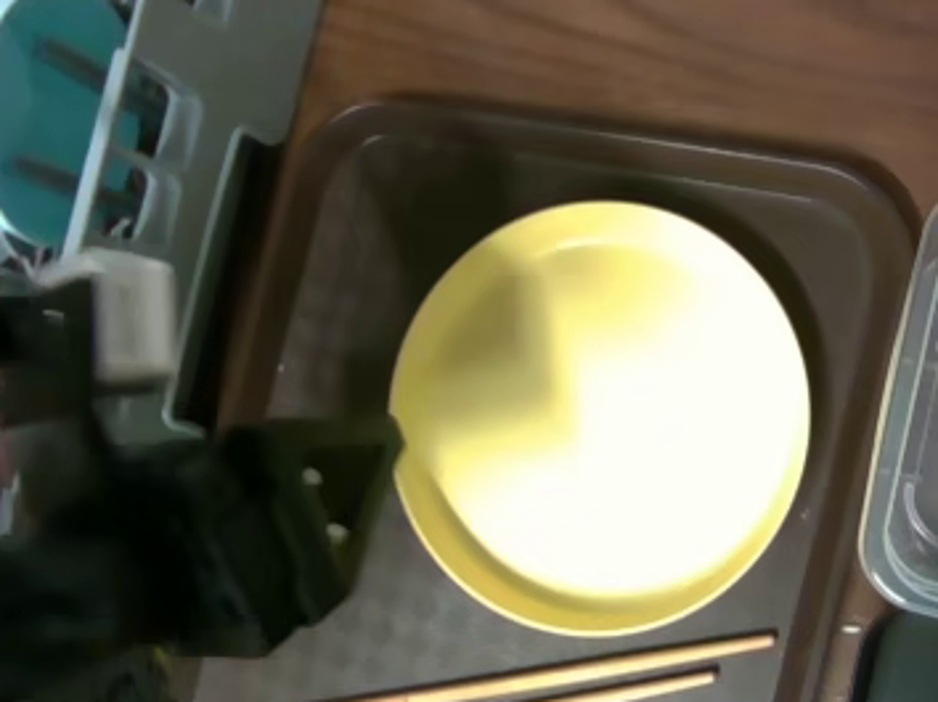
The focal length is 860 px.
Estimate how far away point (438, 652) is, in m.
0.399
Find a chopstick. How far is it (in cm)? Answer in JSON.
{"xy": [618, 666], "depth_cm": 37.6}
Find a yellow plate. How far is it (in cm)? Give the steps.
Pixel: (602, 390)
Endpoints: (585, 205), (617, 633)
Size in pixels = sqrt((617 - 585)^2 + (633 - 205)^2) = 429 px
True size ≈ 19.1 cm
Distance = focal length * true size / size in pixels = 860 * 19.1 / 429 = 38.3 cm
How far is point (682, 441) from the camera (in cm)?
37.6
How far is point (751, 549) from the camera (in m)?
0.358
